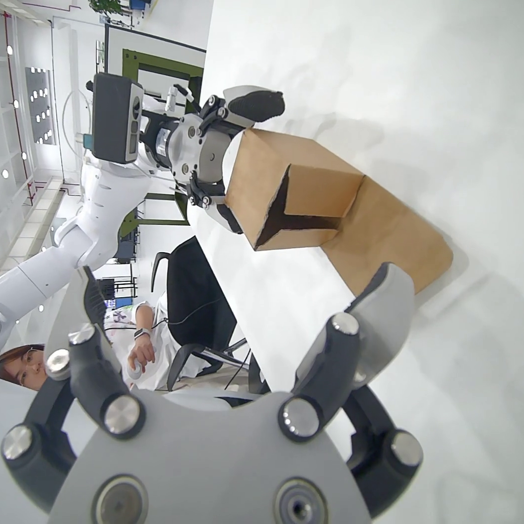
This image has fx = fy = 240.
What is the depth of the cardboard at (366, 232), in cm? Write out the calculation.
Physical size ≈ 18.9 cm
Opposite edges: (232, 172), (447, 268)
Size in the image = √((447 - 232)² + (268 - 172)²) = 235 px
Depth = focal length × physical size / size in the image = 240 × 18.9 / 235 = 19.3 cm
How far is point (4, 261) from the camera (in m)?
4.24
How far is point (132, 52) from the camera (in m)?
0.69
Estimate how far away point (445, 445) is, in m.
0.14
